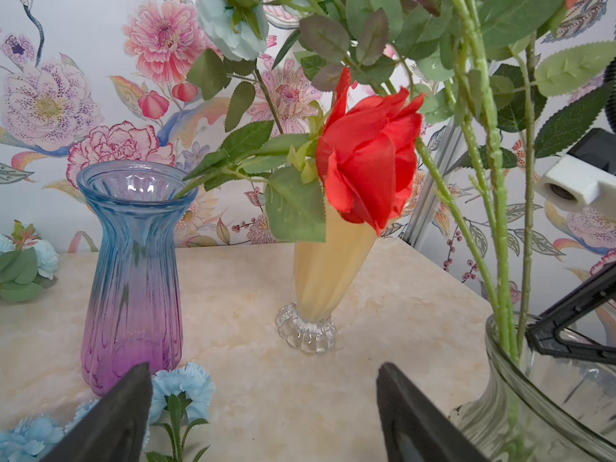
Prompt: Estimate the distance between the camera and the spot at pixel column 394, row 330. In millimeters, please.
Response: 532 mm

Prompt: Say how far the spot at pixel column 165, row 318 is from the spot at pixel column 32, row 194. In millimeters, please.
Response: 318 mm

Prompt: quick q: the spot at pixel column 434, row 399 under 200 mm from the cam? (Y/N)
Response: N

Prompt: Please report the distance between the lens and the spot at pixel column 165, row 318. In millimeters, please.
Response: 289 mm

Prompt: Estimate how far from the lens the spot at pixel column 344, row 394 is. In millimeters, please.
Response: 398 mm

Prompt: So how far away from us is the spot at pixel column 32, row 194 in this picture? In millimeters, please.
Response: 392 mm

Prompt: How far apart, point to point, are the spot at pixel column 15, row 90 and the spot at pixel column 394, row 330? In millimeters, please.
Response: 647 mm

